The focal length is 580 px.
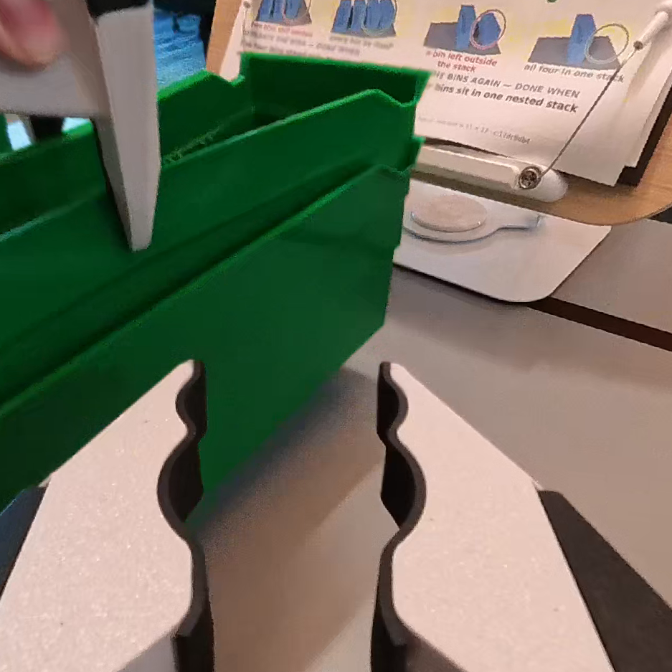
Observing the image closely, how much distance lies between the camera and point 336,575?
0.245 m

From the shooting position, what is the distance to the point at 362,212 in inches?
10.40

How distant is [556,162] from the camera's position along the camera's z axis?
0.331 meters

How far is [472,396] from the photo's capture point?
34.4 centimetres

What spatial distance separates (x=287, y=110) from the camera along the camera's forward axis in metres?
0.308

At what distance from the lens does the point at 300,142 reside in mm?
223

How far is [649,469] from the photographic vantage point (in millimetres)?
299
